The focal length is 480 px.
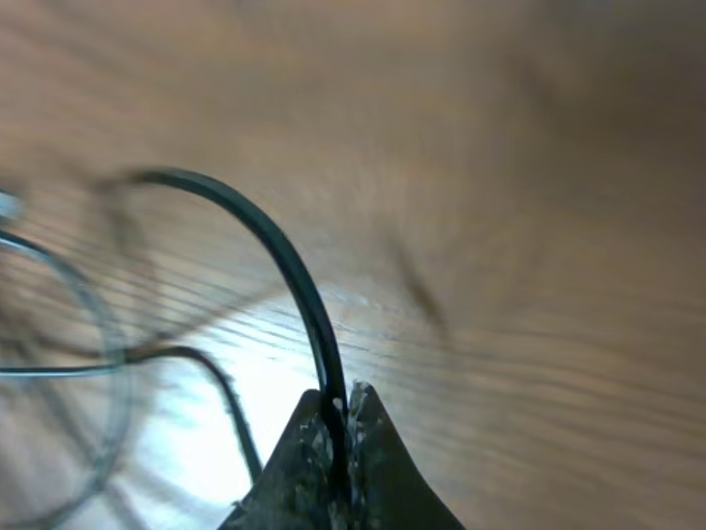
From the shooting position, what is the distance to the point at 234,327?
0.220 m

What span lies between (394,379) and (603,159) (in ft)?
0.398

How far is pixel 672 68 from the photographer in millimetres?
181

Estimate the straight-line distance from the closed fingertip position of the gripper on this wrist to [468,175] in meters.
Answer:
0.134

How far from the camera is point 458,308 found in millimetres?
203

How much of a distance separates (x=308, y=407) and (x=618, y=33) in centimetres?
18.1

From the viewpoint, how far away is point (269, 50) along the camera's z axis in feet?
0.667

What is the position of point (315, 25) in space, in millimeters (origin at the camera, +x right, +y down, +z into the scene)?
(-16, -101, 199)

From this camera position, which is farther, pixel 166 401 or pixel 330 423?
pixel 166 401

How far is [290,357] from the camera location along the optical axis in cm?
21.7

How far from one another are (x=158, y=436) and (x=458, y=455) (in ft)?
0.475

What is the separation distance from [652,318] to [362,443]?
166 mm

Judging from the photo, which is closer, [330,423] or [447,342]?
[330,423]

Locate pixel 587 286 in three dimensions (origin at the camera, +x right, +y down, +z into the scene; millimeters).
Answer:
(92, 8, 194)

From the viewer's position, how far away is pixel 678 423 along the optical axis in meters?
0.194

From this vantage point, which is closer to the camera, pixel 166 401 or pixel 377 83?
pixel 377 83

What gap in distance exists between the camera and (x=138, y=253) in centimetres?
22.4

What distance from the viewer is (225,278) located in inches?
8.59

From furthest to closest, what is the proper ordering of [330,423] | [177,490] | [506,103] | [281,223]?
[177,490], [281,223], [506,103], [330,423]

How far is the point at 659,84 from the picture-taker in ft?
0.597

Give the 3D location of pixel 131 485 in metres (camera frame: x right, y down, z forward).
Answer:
(-0.114, 0.113, 0.239)

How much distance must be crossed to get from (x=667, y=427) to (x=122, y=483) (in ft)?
0.827

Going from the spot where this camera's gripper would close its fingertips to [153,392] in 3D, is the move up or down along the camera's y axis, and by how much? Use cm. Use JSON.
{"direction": "down", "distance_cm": 2.9}

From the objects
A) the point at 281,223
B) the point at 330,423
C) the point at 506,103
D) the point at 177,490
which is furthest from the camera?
the point at 177,490

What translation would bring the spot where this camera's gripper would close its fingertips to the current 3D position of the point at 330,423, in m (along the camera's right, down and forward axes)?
(0.001, -0.007, -0.011)

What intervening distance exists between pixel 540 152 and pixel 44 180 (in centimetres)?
23.0

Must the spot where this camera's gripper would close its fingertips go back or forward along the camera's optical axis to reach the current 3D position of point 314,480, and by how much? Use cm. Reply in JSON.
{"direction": "back", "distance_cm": 2.9}
